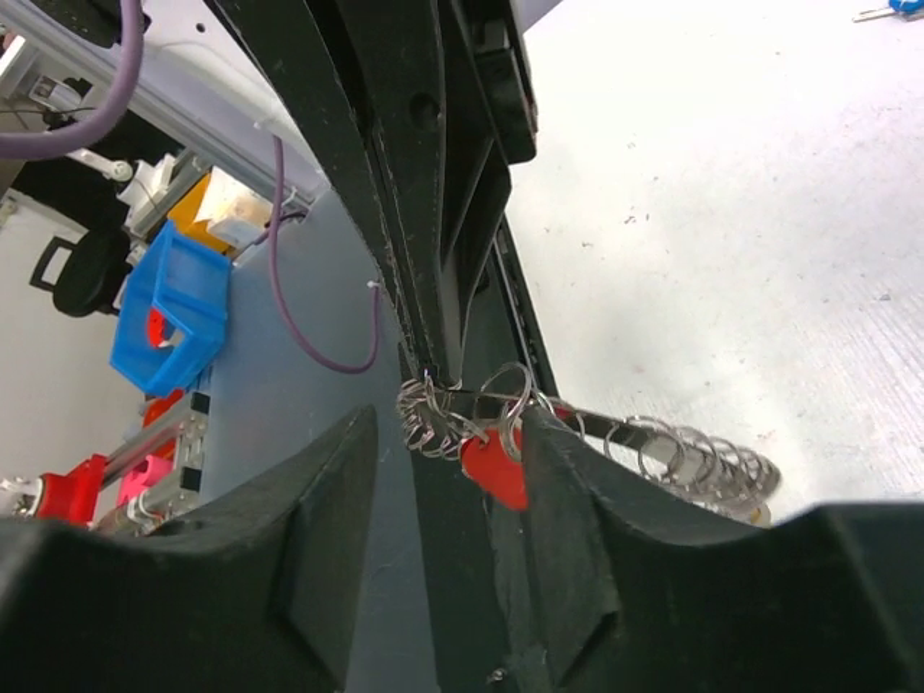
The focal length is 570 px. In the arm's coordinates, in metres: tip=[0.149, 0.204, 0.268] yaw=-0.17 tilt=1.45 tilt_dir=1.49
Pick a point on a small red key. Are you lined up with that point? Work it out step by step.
Small red key: at (488, 468)
Spot straight below the gripper: (730, 566)
Error right in the image: about -0.014 m
Error up in the image: about 0.000 m
Image right, in the arm's axes = (cos(yaw), sin(yaw)) = (cos(-0.17), sin(-0.17)) = (0.986, -0.169)
Image up, in the arm's axes = (-sin(yaw), cos(yaw)) = (0.169, 0.986)
Move = error right * image right + error up * image up = -0.014 * (0.986, -0.169) + 0.000 * (0.169, 0.986) = (-0.014, 0.002) m
Target = tip + move = (0.149, 0.204) + (-0.014, 0.002) = (0.135, 0.206) m
Length of the move = sqrt((-0.014)^2 + 0.002^2) = 0.014 m
Lined up (within 0.02 m)? 0.014 < 0.02, so yes
